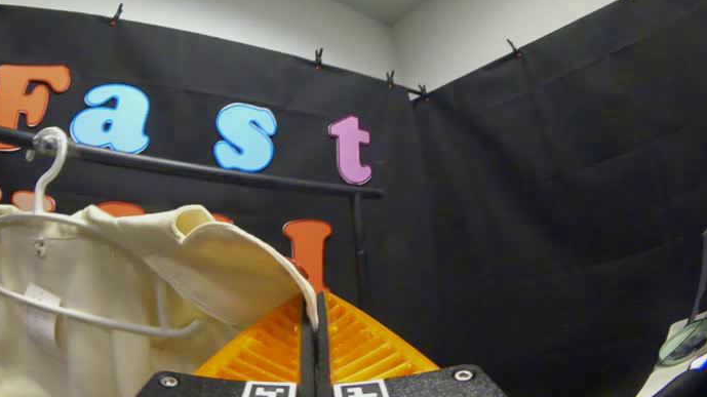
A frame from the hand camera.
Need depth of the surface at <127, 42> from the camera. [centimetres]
About 82.8 centimetres
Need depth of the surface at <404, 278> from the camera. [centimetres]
About 130.5 centimetres
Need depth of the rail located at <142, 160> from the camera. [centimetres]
About 30.5 centimetres
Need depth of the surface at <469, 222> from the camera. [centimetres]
About 137.9 centimetres
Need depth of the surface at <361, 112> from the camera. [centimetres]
About 141.5 centimetres
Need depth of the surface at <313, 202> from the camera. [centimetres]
About 109.3 centimetres
